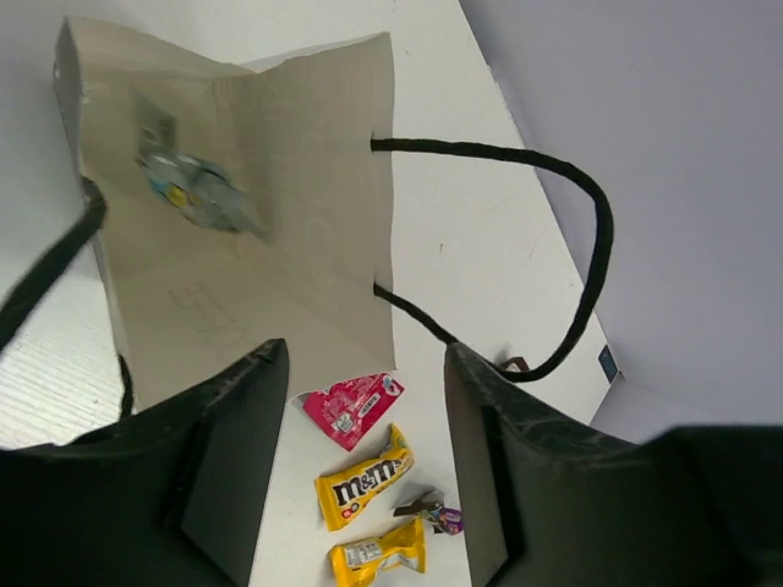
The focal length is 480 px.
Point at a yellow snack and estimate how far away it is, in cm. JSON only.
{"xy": [346, 492], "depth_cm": 50.3}
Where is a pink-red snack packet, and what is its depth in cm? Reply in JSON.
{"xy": [346, 409], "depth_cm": 48.8}
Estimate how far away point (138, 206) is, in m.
0.317
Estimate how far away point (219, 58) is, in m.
0.337
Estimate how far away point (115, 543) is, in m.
0.060
